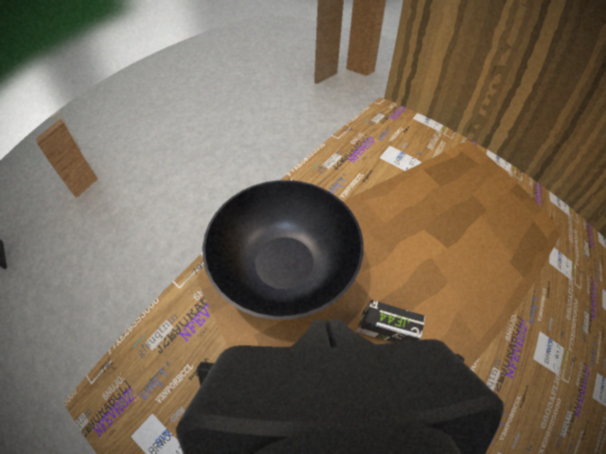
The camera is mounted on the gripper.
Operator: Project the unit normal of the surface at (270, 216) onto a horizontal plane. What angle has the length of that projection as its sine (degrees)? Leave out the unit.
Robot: 46
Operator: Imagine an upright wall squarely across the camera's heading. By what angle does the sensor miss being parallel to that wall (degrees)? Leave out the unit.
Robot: 55
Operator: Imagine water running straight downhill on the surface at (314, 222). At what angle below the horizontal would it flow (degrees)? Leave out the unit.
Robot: 46
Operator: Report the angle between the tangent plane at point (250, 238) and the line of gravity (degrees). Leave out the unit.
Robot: 53
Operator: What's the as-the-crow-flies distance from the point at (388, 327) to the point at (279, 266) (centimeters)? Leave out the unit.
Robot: 14
